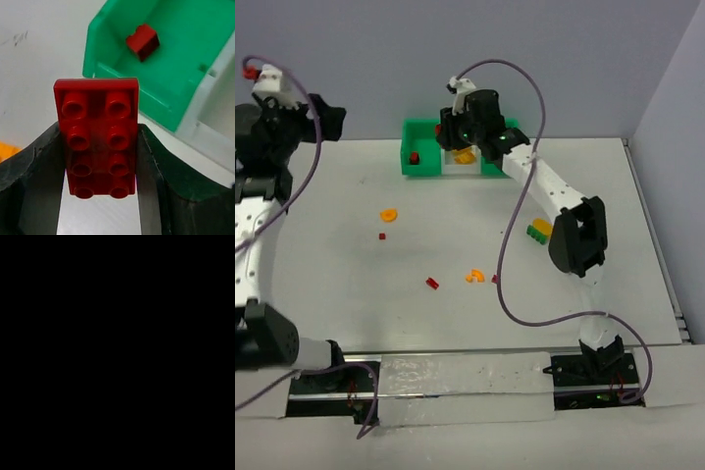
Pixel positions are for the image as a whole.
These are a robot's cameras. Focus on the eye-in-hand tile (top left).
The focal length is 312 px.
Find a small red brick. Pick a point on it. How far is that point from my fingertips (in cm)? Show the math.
Where the fingertips would meet: pixel (100, 130), depth ≈ 14.9 cm
Small red brick: pixel (142, 42), depth ≈ 33.9 cm
Forward = object depth - fingertip depth = 33.9 - 14.9 = 19.0 cm
Right of the fingertips ≈ 3.9 cm
Down from the fingertips ≈ -7.2 cm
Straight-line distance = √(forward² + right² + down²) = √(19.0² + 3.9² + (-7.2)²) = 20.7 cm
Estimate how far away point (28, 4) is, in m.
0.434
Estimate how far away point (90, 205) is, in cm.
33.4
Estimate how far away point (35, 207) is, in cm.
8.8
